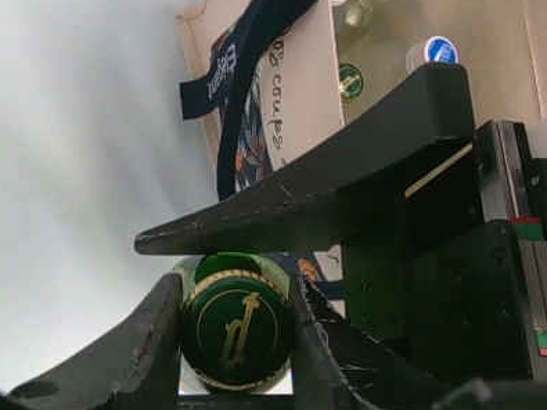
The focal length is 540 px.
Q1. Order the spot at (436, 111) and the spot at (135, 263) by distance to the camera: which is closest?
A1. spot at (436, 111)

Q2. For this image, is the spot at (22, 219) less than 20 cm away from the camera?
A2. no

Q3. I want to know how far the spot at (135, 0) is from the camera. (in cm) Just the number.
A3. 50.5

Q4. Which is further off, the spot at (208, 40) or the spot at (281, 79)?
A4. spot at (208, 40)

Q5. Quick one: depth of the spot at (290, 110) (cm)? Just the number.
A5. 33.7

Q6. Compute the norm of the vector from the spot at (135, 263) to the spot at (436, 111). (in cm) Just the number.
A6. 38.5

